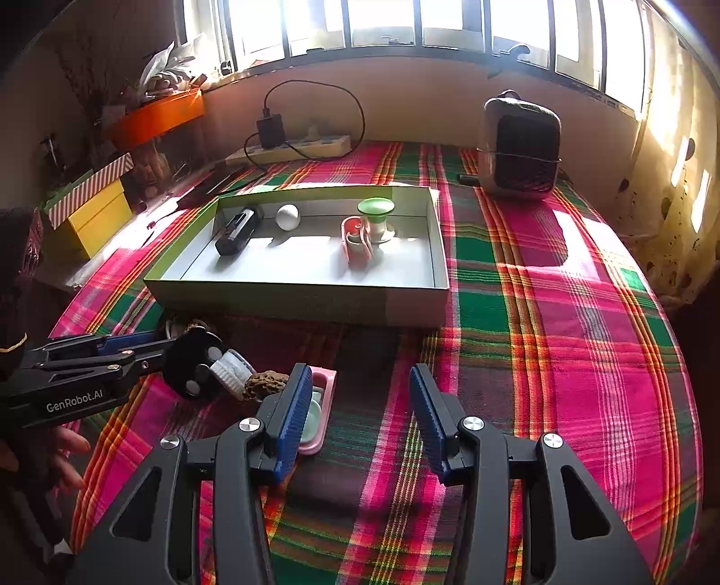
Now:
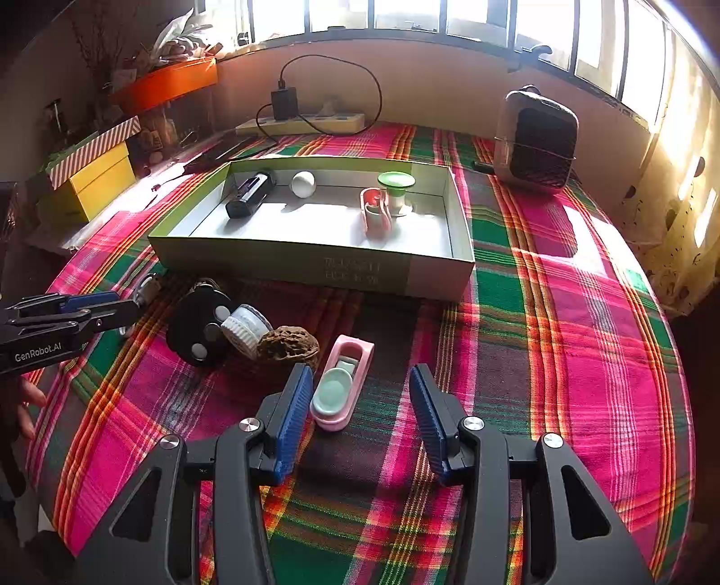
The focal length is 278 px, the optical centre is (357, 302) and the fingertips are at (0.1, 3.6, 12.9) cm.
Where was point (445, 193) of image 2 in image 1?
[427, 214]
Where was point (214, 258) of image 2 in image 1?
[205, 299]
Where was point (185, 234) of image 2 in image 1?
[177, 276]
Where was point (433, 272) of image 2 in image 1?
[410, 301]
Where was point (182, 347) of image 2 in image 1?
[178, 383]
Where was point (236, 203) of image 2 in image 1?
[224, 241]
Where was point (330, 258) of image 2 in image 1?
[311, 295]
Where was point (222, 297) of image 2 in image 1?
[214, 338]
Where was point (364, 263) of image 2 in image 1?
[344, 297]
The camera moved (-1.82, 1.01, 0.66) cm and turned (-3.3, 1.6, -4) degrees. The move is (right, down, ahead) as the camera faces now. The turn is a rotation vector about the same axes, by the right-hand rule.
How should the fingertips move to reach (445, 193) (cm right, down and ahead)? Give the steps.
Match in image 1: (427, 214)
Lens distortion: too large to triangulate
Depth by eye ≈ 25.2 cm
Right of the camera ≈ 8.8 cm
Down from the camera ≈ -10.9 cm
From the fingertips = (right, down, depth) - fingertips = (8.8, -10.9, 25.2) - (0.1, 3.6, 12.9) = (8.7, -14.5, 12.3) cm
Between the fingers? no
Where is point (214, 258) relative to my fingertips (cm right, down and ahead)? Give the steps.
Match in image 1: (205, 299)
Lens distortion: too large to triangulate
Depth by eye ≈ 18.0 cm
Right of the camera ≈ -10.3 cm
Down from the camera ≈ -3.1 cm
From the fingertips = (right, down, depth) - fingertips = (-10.3, -3.1, 18.0) - (0.1, 3.6, 12.9) = (-10.4, -6.7, 5.1) cm
Between the fingers? no
